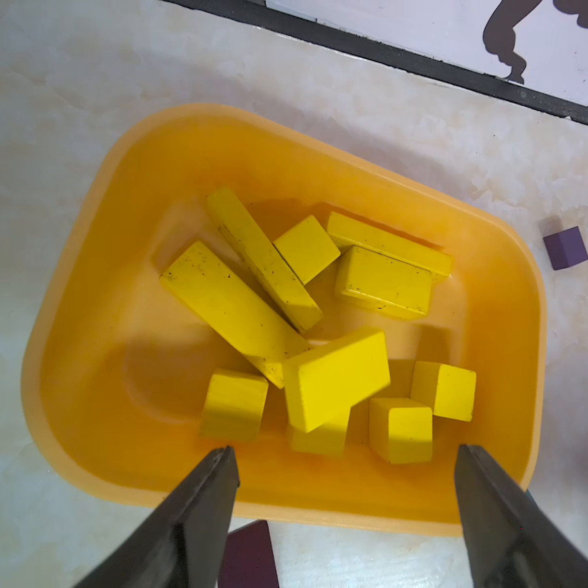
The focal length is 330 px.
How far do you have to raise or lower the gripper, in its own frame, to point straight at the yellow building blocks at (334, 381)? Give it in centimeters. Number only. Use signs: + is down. 2.7
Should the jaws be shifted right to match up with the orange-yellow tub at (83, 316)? No.
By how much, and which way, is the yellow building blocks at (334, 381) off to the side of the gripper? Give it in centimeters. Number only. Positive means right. -0.4
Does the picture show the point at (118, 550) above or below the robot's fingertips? Below.
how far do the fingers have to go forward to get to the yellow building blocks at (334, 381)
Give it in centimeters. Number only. 6.3
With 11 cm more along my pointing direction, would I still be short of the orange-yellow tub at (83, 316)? No.
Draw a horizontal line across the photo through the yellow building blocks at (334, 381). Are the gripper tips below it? Yes.
